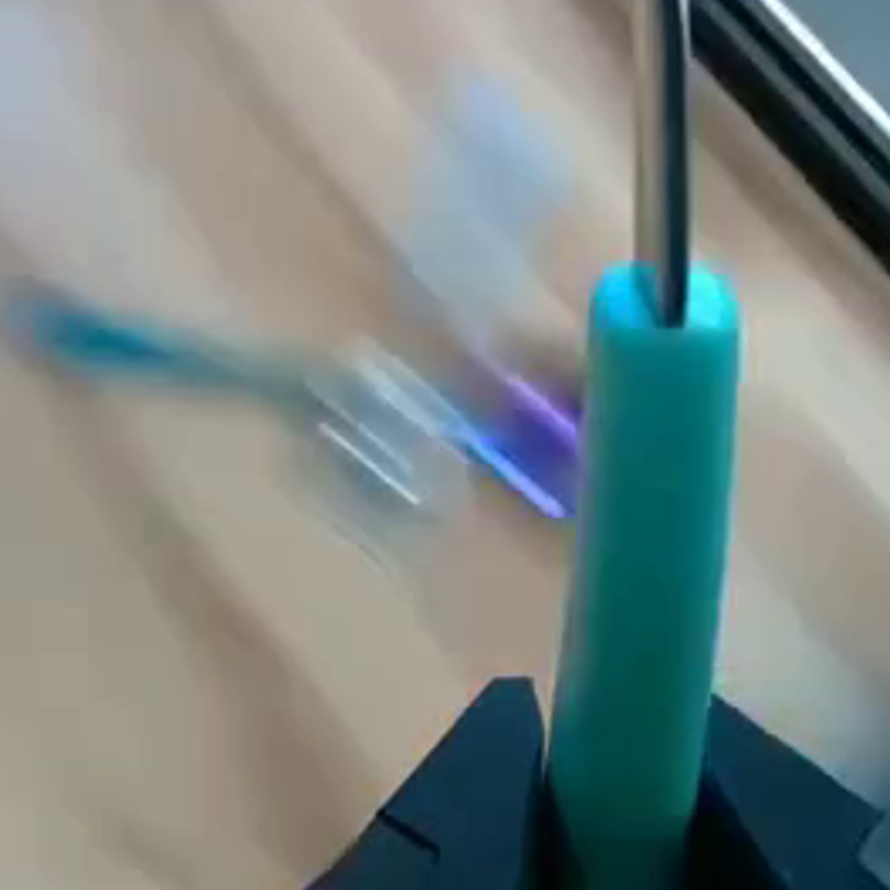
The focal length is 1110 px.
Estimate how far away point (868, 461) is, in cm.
32.5
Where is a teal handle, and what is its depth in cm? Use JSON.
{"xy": [661, 407], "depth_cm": 7.0}
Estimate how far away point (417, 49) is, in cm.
37.7
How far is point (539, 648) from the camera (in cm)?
30.4
